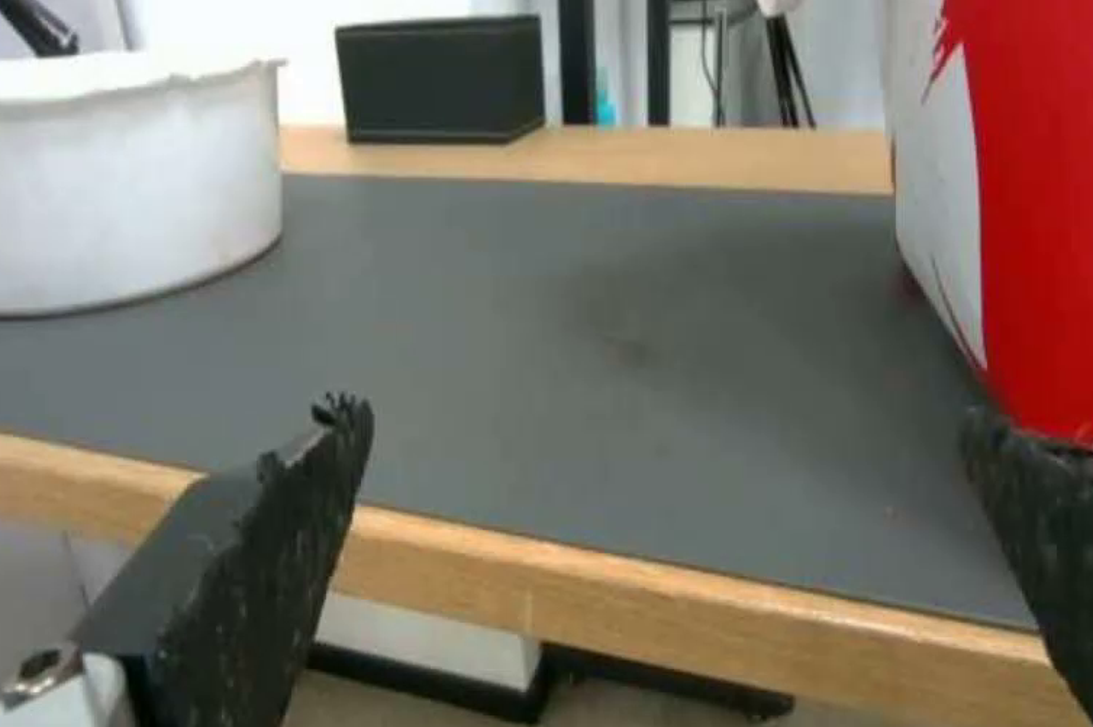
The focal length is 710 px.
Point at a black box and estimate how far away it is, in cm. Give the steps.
Pixel: (424, 80)
Opposite edges: (342, 87), (542, 78)
Span in pixels = sqrt((542 - 342)^2 + (87 - 78)^2) = 200 px
Real span: about 22.3 cm
Depth = focal length * real span / span in pixels = 710 * 22.3 / 200 = 79.2 cm
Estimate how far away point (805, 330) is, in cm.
36.2
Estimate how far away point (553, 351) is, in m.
0.35
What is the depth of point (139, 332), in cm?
39.4
